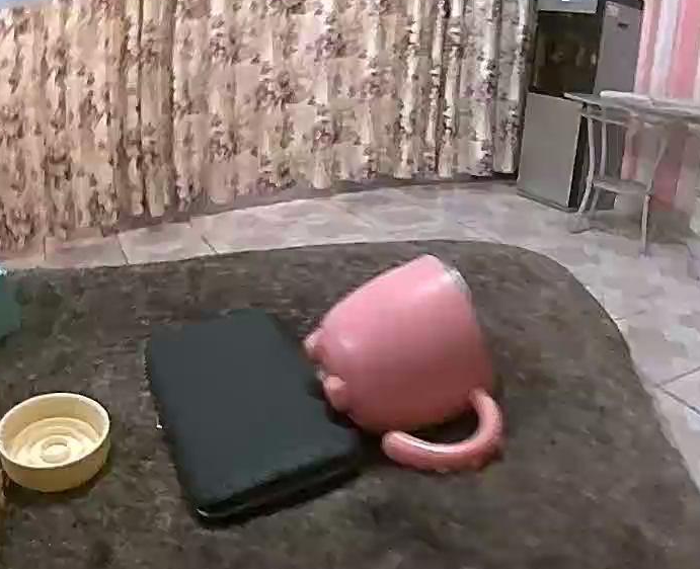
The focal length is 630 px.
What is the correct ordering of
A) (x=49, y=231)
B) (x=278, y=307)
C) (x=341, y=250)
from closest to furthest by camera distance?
(x=278, y=307)
(x=341, y=250)
(x=49, y=231)

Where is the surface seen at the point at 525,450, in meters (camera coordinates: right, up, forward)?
(0.079, -0.075, 0.267)

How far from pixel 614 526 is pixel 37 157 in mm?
2408

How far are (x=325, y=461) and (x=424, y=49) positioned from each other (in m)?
2.666

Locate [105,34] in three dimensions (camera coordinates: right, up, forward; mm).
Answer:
(-948, 955, 2093)

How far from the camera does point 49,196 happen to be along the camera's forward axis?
7.271ft

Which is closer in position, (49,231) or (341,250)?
(341,250)

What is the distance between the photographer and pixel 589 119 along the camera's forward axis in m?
2.495

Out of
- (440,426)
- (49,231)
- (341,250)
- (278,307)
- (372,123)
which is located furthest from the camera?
(372,123)

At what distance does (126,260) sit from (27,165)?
59.2 centimetres

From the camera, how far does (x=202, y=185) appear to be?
2.507 m

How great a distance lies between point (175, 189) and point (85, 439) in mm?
2283

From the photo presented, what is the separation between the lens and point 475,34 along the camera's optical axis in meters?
2.686

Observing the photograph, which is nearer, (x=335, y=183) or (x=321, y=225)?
(x=321, y=225)

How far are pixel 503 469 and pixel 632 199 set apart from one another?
2489 millimetres

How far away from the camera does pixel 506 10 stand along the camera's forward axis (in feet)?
8.807

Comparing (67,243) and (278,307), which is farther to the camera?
(67,243)

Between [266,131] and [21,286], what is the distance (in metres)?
2.190

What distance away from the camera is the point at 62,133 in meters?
2.156

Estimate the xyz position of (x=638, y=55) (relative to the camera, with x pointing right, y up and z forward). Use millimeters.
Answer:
(1222, 1098, 2486)

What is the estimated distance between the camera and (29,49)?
1.977 metres

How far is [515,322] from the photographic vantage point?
379 millimetres

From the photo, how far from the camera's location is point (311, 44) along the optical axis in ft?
8.128
